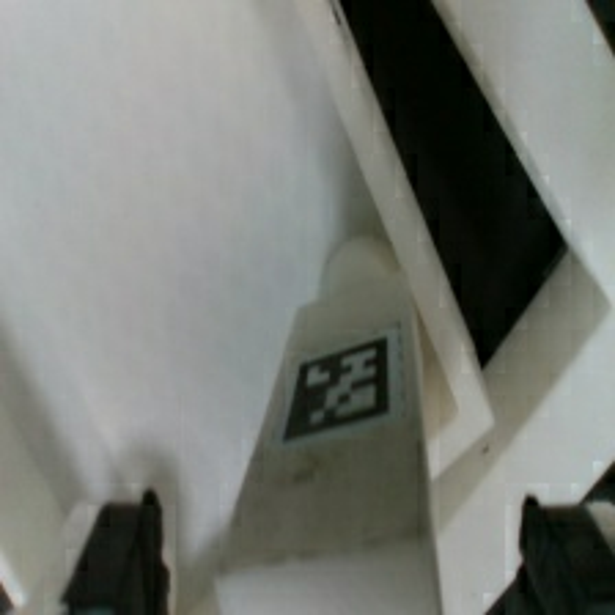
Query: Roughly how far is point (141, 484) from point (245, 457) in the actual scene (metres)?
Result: roughly 0.046m
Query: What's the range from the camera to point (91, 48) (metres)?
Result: The depth is 0.144m.
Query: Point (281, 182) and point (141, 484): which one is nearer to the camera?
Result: It looks like point (281, 182) is nearer.
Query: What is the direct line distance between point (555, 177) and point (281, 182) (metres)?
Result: They're about 0.078m apart.
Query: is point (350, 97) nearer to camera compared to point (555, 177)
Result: no
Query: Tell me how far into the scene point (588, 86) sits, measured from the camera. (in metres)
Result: 0.098m.
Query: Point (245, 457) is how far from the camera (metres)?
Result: Looks like 0.163m.
